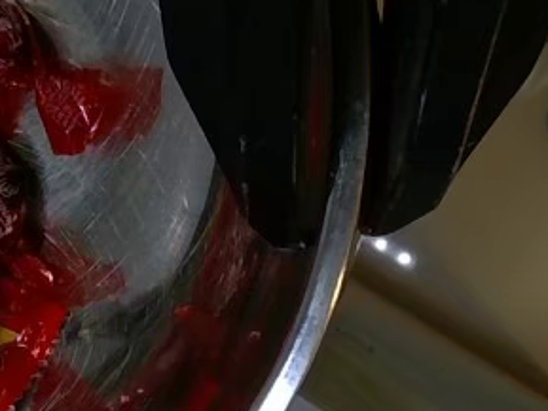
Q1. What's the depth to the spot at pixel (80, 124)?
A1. The depth is 14.9 cm.

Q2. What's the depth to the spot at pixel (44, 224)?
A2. The depth is 15.3 cm.

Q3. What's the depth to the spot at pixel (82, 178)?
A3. The depth is 15.1 cm.

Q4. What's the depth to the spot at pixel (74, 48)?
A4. The depth is 14.7 cm.

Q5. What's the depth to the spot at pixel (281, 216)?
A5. The depth is 8.7 cm.

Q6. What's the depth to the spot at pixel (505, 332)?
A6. The depth is 69.9 cm.

